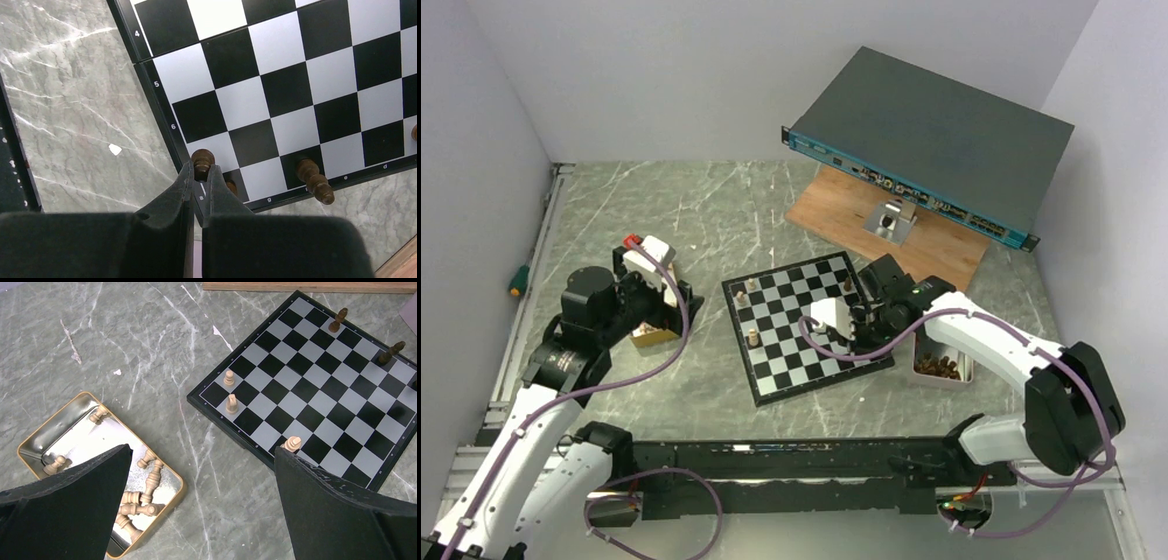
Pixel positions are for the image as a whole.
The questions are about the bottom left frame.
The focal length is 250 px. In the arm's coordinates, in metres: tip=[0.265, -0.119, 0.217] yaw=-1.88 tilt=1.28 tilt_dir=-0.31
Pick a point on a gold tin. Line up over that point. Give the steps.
Gold tin: at (25, 450)
Where the gripper would land: (207, 493)
Offset right in the picture ~ -0.236 m
Offset up in the picture ~ 0.044 m
Picture right, in the arm's axes = (cos(yaw), sin(yaw)) = (cos(-1.88), sin(-1.88)) = (-0.304, -0.953)
Picture up, in the arm's axes = (-sin(yaw), cos(yaw)) = (0.953, -0.304)
Move = offset right * picture right + offset up * picture up = -0.236 * (-0.304, -0.953) + 0.044 * (0.953, -0.304) = (0.114, 0.212) m
New position = tip + move = (0.265, -0.119) + (0.114, 0.212) = (0.379, 0.093) m
Length of the move = sqrt(0.114**2 + 0.212**2) = 0.241 m
Already lined up (within 0.02 m)? 0.241 >= 0.02, so no
